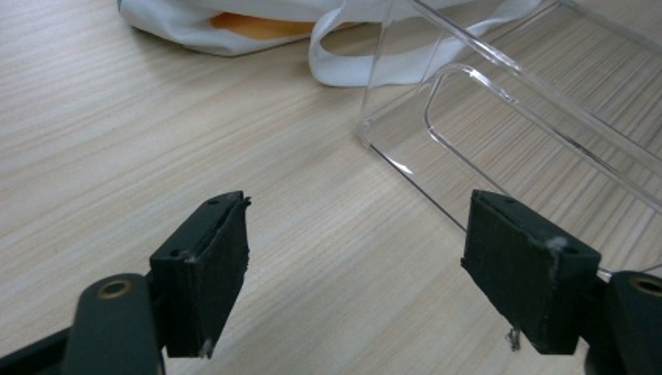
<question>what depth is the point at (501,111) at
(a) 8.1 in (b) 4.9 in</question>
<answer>(a)</answer>
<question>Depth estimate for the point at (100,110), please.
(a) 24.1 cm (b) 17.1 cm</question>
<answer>(b)</answer>
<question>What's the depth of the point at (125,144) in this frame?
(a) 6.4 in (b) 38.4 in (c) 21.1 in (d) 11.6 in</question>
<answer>(a)</answer>
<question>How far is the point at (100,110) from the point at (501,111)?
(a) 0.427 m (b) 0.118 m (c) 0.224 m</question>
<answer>(c)</answer>
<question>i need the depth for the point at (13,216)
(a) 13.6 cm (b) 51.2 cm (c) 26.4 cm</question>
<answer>(a)</answer>
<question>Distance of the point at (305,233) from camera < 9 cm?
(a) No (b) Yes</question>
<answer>(a)</answer>
